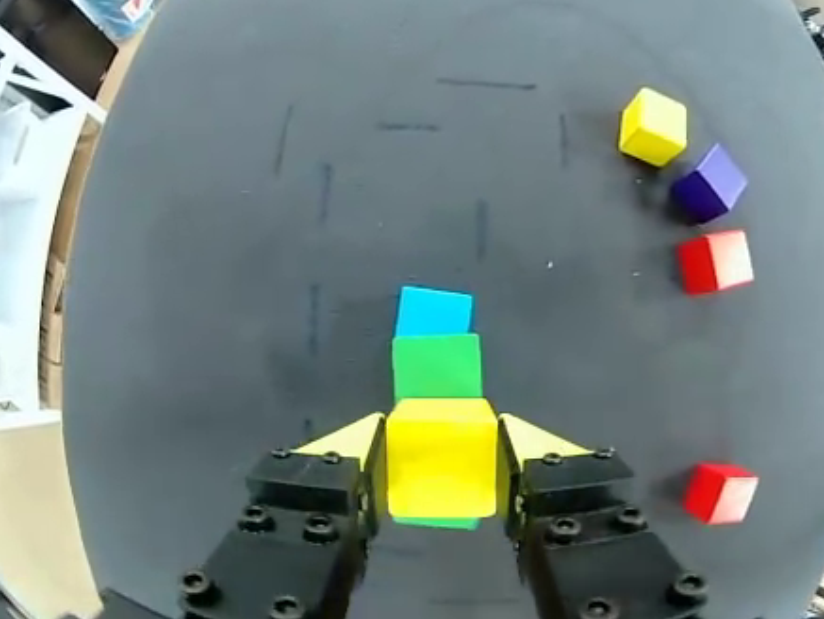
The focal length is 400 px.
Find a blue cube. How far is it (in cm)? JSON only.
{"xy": [428, 312], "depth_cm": 16.7}
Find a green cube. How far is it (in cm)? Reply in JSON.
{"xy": [432, 365], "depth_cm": 13.4}
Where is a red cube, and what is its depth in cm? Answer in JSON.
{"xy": [713, 261], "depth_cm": 16.9}
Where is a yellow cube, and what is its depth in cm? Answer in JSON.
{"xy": [655, 119], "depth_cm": 18.0}
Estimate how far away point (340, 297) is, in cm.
19.7
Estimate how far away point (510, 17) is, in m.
0.227
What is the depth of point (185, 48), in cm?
22.8
